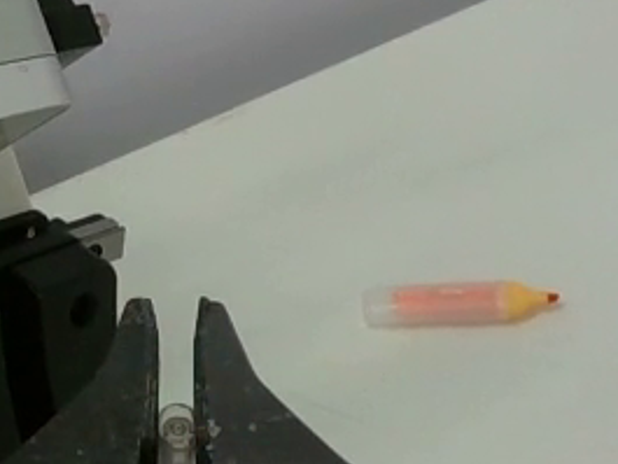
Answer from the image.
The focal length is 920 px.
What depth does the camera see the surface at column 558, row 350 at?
0.488 m

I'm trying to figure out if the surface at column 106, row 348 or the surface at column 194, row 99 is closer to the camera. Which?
the surface at column 106, row 348

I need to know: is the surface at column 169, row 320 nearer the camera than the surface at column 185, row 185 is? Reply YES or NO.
YES

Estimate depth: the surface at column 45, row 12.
0.165 m

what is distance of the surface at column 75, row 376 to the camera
0.190 m

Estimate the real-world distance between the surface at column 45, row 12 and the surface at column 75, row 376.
0.076 m

